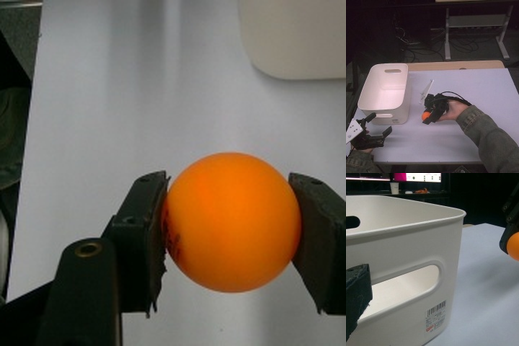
- Could you check if the spot at pixel x=160, y=133 is closer to the camera than 90 mm? True or false?
= False
- Could you check if the orange ball at x=230, y=219 is closer to the camera than 30 mm? True or false?
= False
- Could you check if the spot at pixel x=117, y=169 is closer to the camera than 300 mm? True or false?
= True
- Could you check if the spot at pixel x=182, y=156 is closer to the camera than 320 mm? True or false?
= True
- Could you check if the spot at pixel x=300, y=39 is closer to the camera than 70 mm? True or false?
= False
- Could you check if the spot at pixel x=10, y=67 is closer to the camera than 900 mm? True or false?
= True
